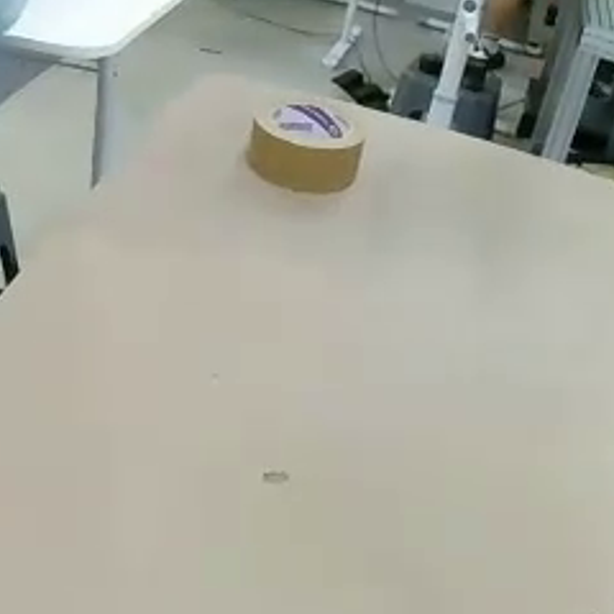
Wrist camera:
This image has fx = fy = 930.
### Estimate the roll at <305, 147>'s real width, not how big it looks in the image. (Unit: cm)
Somewhere near 10.3 centimetres.

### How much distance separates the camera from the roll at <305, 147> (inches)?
About 33.0 inches.

